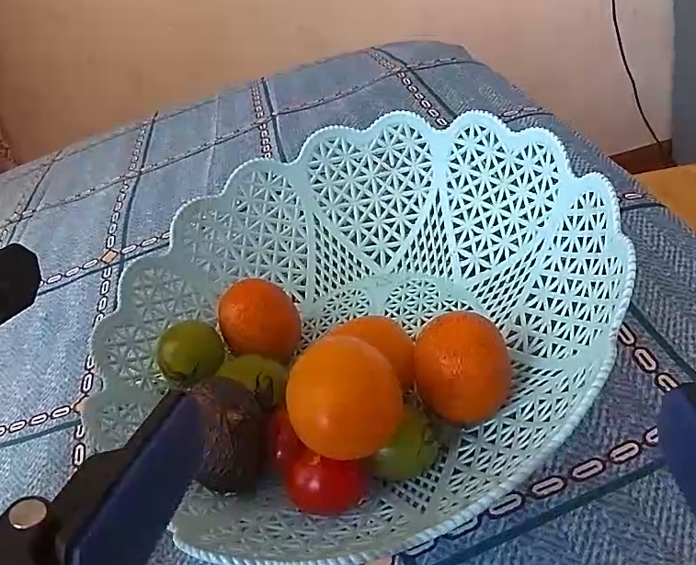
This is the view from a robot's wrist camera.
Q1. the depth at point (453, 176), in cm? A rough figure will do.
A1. Its depth is about 26 centimeters.

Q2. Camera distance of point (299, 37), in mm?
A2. 1147 millimeters from the camera.

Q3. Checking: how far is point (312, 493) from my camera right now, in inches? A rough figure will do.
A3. It's roughly 7 inches from the lens.

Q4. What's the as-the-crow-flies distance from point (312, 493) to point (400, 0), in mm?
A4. They're about 1184 millimeters apart.

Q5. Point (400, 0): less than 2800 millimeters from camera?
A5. yes

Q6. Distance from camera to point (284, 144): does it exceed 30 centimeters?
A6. yes

